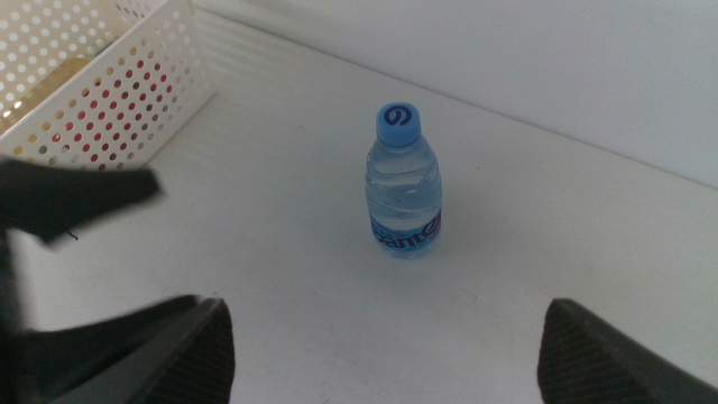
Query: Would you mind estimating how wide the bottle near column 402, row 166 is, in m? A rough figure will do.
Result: 0.06 meters.
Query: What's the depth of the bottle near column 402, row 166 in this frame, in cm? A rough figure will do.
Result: 37 centimeters.
